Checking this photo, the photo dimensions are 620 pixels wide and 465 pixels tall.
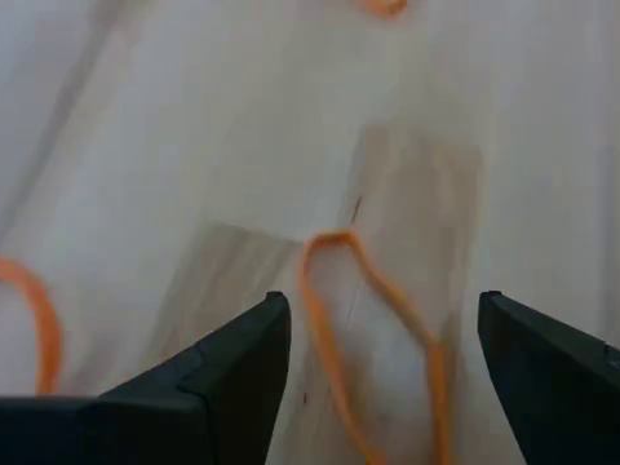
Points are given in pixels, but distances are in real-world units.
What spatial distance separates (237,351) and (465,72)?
0.444 ft

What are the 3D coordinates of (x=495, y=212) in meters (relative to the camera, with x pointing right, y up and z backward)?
(0.062, 0.007, -0.135)

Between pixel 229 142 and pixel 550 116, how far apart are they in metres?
0.117

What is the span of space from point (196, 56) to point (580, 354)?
15.3 cm

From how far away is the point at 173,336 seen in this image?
12.5cm

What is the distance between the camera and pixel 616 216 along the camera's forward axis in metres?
0.133

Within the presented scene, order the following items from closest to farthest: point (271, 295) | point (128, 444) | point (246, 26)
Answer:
point (128, 444), point (271, 295), point (246, 26)

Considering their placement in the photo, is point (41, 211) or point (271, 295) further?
point (41, 211)

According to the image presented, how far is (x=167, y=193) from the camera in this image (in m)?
0.140

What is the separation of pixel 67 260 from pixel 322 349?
82 millimetres

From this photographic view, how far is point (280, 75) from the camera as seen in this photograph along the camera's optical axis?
15.5cm

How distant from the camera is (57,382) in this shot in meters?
0.121

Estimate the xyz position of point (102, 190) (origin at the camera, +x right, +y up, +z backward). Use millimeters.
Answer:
(-66, 13, -141)

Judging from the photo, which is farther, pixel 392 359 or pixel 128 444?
pixel 392 359

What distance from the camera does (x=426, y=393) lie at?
11.7 centimetres

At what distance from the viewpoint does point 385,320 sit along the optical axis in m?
0.124

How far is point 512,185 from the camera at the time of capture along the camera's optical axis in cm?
13.8
